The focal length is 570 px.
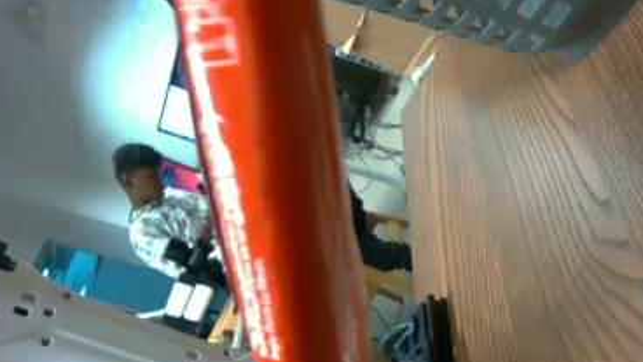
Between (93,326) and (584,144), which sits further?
(584,144)

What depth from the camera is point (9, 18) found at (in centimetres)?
363.8

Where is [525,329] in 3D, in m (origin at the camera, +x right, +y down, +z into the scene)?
(0.153, 0.111, 0.411)

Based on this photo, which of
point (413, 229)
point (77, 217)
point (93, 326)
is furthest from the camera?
point (77, 217)

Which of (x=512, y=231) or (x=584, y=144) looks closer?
(x=584, y=144)

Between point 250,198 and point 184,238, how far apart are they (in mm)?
2041

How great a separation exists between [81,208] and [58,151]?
0.410m

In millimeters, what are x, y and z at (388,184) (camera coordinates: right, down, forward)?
(376, 24, 3140)

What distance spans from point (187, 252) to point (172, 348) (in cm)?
152.8

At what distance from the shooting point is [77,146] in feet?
12.532

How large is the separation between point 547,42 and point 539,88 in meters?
0.075

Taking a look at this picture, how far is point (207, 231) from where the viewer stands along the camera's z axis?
209.3 centimetres

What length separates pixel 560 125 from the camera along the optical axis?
0.462 m

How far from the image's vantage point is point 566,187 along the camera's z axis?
42.3cm

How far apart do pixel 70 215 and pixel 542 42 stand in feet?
13.067

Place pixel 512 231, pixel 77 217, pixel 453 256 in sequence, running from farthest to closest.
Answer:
pixel 77 217 > pixel 453 256 > pixel 512 231

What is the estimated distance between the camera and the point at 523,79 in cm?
54.7

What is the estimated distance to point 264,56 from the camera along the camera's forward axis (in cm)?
4.8

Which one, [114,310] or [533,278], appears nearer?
[114,310]

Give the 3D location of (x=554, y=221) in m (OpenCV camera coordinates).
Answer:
(0.178, 0.031, 0.423)

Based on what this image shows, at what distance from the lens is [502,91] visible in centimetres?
58.3

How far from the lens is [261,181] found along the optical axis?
1.98 inches

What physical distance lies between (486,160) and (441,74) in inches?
9.48
